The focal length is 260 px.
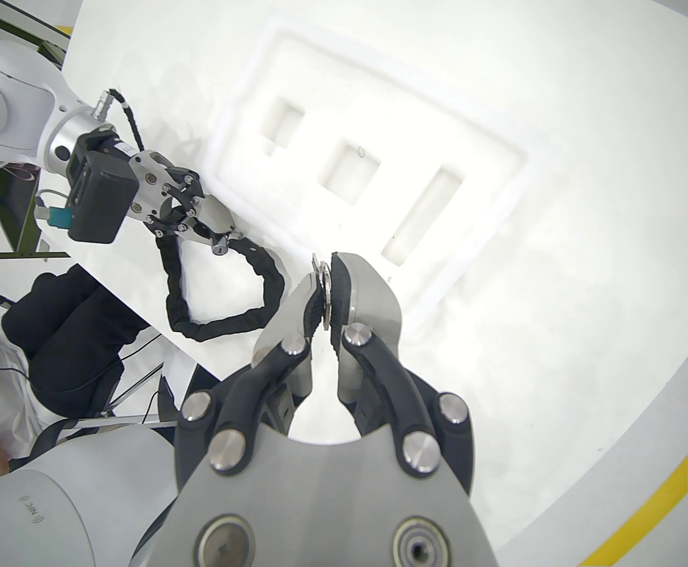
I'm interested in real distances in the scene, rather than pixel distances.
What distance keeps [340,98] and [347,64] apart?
3.2 cm

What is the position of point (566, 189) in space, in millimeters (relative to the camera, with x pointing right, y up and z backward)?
(211, 78, -218)

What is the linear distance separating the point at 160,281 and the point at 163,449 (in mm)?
293

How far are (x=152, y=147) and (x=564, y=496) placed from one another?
695mm

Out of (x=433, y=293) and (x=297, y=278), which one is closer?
(x=433, y=293)

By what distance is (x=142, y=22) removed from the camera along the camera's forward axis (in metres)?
0.361

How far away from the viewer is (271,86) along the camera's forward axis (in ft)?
0.881

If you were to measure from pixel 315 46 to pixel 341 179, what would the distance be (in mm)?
136

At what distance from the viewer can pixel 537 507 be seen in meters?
0.258

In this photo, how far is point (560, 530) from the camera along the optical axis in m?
0.253

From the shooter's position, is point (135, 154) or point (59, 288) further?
point (59, 288)

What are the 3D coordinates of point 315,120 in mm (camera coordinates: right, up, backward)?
(-20, 159, -259)

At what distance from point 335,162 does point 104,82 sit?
1.538 ft

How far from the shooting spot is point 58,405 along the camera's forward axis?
24.59 inches

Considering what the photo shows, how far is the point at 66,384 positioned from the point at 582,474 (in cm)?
103.1

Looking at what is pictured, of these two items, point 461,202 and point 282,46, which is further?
point 282,46

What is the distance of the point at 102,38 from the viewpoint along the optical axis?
0.396m

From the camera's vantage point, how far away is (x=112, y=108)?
0.397 m

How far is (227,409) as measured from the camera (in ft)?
0.210

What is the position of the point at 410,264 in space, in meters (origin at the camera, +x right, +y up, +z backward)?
(0.071, 0.010, -0.243)

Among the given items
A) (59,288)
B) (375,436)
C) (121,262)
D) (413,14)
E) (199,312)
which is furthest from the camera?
(59,288)

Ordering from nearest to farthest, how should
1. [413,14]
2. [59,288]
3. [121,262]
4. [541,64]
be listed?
[541,64] → [413,14] → [121,262] → [59,288]

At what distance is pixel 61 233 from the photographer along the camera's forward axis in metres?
0.484
